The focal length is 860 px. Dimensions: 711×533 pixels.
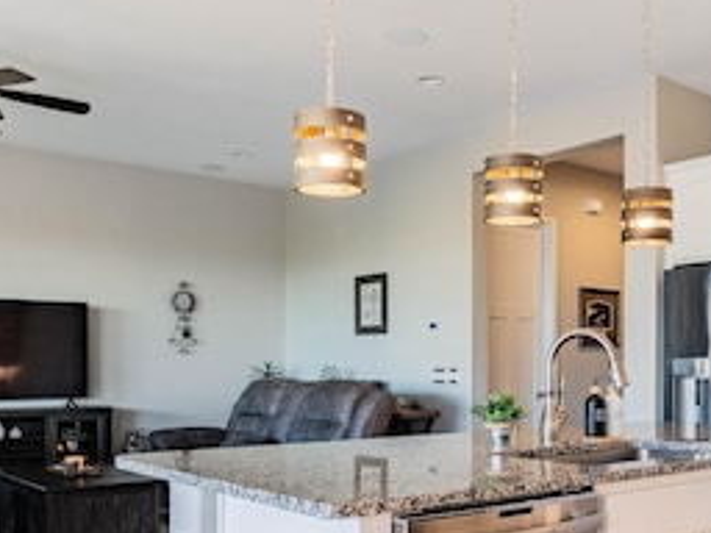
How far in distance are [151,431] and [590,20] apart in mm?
5360

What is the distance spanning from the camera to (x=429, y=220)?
24.1 ft

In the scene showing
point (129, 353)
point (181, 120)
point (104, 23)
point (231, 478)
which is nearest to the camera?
point (231, 478)

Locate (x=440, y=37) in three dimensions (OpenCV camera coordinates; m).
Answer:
(0.50, -1.27, 5.06)

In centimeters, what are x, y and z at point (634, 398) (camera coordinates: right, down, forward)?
(187, 89, 554)

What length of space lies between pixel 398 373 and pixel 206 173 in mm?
2799

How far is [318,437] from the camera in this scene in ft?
21.6

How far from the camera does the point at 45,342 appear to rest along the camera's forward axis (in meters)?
7.63

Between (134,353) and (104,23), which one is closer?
(104,23)

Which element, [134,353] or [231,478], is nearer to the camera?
[231,478]

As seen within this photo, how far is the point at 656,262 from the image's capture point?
541 centimetres

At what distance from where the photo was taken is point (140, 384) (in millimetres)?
8165

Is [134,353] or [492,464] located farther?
[134,353]

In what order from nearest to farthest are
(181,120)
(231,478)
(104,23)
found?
(231,478)
(104,23)
(181,120)

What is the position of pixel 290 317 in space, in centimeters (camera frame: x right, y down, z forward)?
(-65, 57, 905)

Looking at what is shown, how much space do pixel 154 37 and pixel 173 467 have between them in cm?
357

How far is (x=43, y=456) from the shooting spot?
24.2ft

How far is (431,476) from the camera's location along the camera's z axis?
2002 millimetres

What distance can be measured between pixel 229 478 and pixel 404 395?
5.49 metres

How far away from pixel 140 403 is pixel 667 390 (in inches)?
195

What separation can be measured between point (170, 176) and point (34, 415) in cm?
261

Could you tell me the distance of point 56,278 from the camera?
7.93 m

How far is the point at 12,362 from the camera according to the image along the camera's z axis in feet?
24.4
